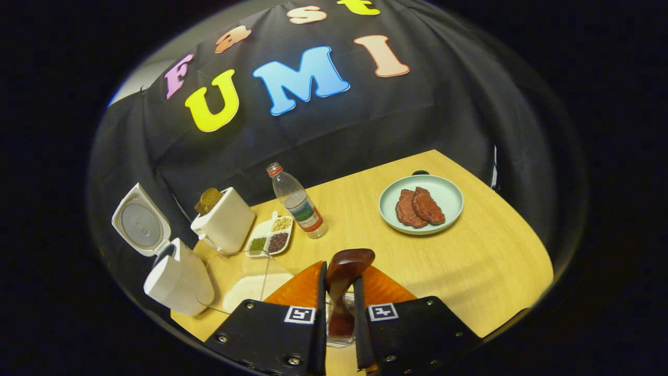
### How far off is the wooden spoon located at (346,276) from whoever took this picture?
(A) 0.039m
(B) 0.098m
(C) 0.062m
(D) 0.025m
(B) 0.098m

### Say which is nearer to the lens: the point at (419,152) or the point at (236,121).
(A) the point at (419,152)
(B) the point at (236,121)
(B) the point at (236,121)

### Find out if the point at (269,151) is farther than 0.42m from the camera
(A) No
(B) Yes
(B) Yes

